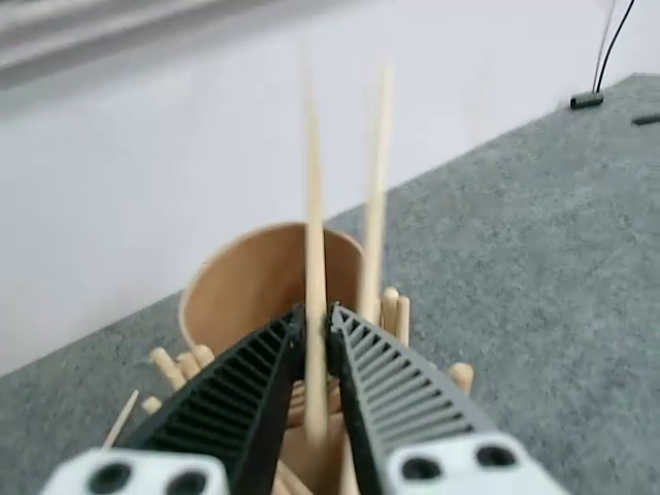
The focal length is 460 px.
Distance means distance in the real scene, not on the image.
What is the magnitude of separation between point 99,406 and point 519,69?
0.548m

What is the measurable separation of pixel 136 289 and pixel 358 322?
0.380 m

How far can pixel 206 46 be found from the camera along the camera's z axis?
1.240ft

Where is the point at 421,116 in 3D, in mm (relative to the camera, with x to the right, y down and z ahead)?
(99, -142, 507)

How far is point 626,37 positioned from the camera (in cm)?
59.6

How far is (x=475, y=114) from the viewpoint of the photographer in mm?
541

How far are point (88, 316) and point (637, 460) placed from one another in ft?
1.451

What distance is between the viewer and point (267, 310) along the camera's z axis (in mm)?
222

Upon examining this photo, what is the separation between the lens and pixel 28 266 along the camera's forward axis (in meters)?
0.395

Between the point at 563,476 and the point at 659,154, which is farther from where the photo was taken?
the point at 659,154

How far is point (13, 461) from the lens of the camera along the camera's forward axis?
1.147 ft

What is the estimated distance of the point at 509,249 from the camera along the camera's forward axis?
42.6 cm

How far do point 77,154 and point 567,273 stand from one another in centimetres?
41.0

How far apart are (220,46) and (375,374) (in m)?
0.356

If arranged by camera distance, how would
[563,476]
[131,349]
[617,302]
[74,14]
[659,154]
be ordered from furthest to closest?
[659,154] → [131,349] → [617,302] → [74,14] → [563,476]

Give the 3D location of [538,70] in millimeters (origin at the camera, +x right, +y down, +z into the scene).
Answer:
(247, -208, 554)

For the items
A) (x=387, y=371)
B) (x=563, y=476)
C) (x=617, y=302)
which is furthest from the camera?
(x=617, y=302)

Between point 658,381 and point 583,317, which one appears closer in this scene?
point 658,381

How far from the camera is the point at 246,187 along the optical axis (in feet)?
1.481

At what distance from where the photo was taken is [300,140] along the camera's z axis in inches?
17.92

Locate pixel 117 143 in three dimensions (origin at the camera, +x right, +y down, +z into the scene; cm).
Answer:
(-17.4, -8.4, 38.2)

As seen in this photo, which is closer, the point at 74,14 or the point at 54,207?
the point at 74,14

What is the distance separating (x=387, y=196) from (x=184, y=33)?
0.265m
